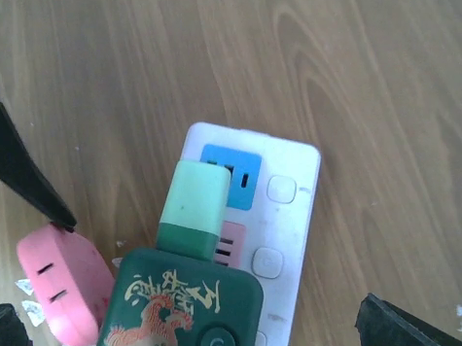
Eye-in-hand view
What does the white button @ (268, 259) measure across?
15 mm
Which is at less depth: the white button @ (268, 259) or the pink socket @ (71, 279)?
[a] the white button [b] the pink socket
[b]
